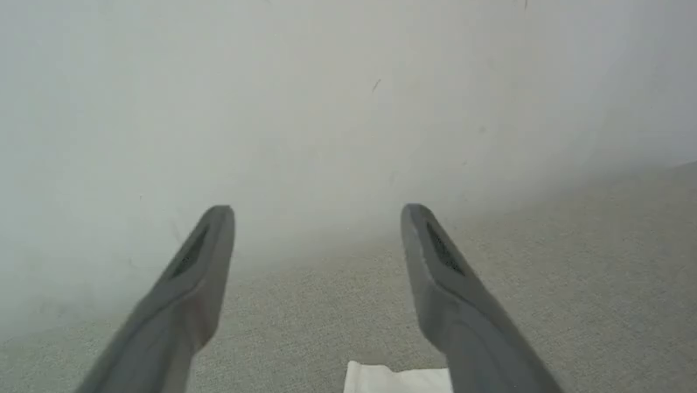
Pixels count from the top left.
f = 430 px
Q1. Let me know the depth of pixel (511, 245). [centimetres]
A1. Approximately 41.9 centimetres

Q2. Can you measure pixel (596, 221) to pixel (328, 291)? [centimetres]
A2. Approximately 28.5 centimetres

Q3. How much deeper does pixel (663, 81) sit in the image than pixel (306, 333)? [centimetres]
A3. Approximately 27.1 centimetres

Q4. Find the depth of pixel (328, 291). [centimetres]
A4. Approximately 37.6 centimetres

